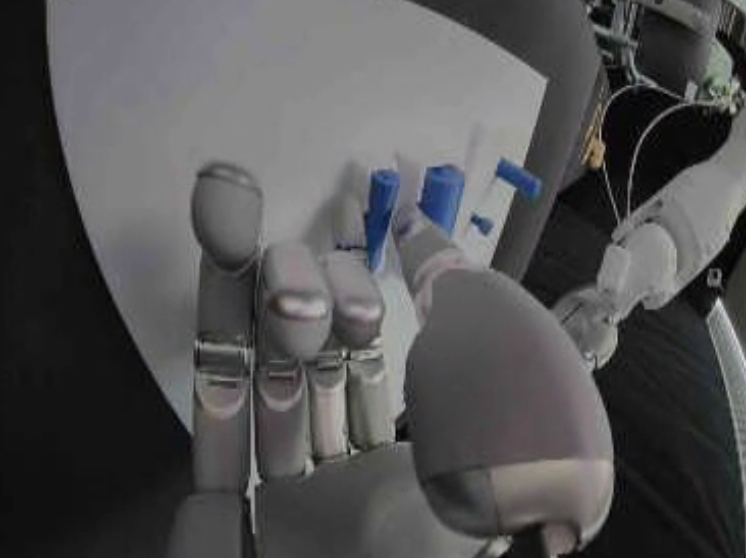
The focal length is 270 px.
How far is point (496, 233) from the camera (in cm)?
34.6
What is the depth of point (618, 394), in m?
1.004
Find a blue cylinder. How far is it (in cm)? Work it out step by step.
Pixel: (441, 192)
Opposite edges: (421, 193), (459, 201)
Apparent size = √((459 − 421)² + (201 − 193)²) = 39 px
Actual size ≈ 2.2 cm
Depth = focal length × actual size / apparent size = 270 × 2.2 / 39 = 15.2 cm
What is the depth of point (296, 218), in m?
0.122
